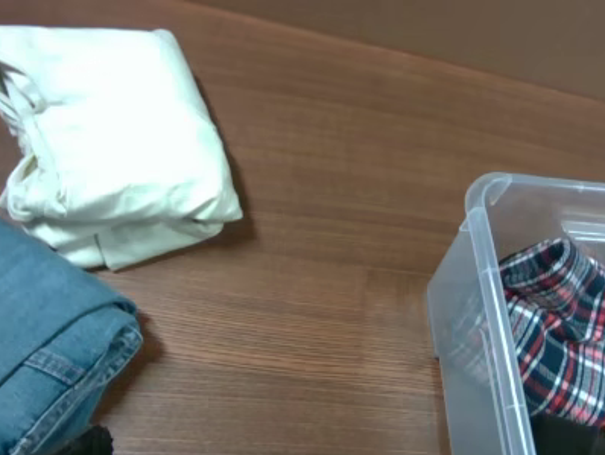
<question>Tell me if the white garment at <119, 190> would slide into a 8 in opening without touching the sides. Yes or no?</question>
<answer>yes</answer>
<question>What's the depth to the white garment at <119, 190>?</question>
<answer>approximately 33.4 cm</answer>
